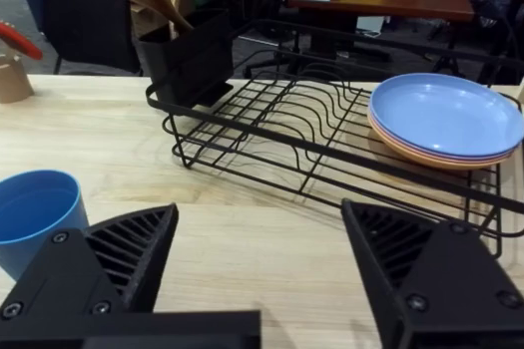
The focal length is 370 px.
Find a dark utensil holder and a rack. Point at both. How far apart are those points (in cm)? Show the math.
Dark utensil holder: at (194, 56), depth ≈ 47.8 cm
Rack: at (288, 126), depth ≈ 50.7 cm
Gap across the image ≈ 15.4 cm
Depth gap = 50.7 - 47.8 = 2.9 cm
Distance = sqrt(gap across the image^2 + depth gap^2) = sqrt(15.4^2 + 2.9^2) = 15.7 cm
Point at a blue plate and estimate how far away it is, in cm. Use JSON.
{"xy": [442, 113], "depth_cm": 48.7}
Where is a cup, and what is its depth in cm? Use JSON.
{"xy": [29, 204], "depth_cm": 29.6}
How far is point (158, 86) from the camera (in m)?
0.427
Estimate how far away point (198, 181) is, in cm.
43.6
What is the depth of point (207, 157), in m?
0.474
